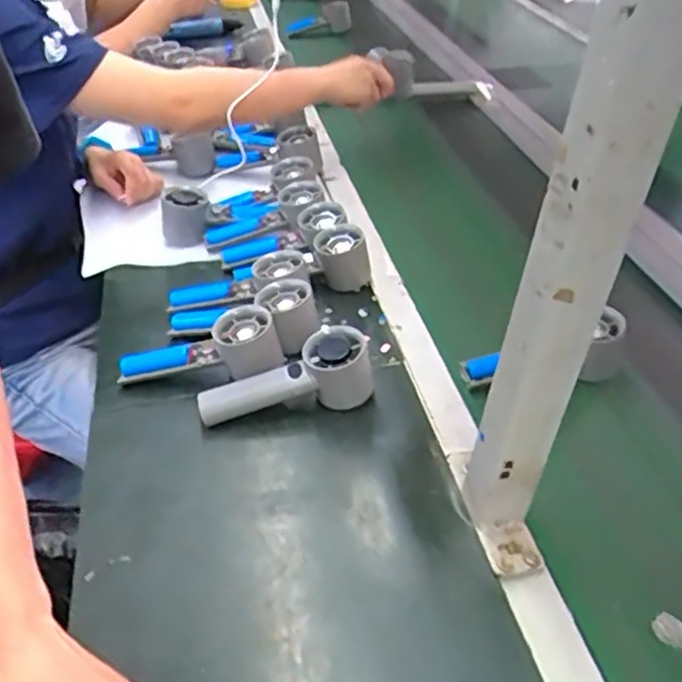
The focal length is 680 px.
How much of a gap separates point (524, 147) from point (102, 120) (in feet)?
2.200

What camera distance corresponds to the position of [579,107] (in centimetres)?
35.3

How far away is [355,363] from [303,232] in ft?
0.833

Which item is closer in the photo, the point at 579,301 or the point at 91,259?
the point at 579,301

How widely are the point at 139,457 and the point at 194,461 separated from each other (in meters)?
0.052

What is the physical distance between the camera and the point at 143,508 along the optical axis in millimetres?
562

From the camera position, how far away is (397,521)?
20.89 inches

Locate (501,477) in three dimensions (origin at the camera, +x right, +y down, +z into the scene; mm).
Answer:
(116, 99, 491)

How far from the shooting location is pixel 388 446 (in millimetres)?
602

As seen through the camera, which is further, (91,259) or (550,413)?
(91,259)

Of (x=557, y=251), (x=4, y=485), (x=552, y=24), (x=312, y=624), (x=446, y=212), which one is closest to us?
(x=4, y=485)

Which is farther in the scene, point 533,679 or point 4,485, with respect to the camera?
point 533,679

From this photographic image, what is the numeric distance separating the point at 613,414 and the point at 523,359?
249mm

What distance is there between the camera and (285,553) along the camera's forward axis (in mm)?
527

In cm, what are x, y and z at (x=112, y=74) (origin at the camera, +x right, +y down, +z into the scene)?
(-34.3, -40.0, 102.0)

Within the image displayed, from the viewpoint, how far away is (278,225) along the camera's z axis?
2.766ft

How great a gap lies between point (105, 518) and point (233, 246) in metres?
0.387

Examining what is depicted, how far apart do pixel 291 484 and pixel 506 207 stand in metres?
0.608

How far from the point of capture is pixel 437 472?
568 millimetres

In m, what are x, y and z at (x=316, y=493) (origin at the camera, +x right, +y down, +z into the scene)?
(-0.020, 0.127, 0.566)

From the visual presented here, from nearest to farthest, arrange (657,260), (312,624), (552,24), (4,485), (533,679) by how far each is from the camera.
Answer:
(4,485), (533,679), (312,624), (657,260), (552,24)

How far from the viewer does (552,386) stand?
0.426 m

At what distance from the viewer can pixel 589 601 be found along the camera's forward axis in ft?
1.591
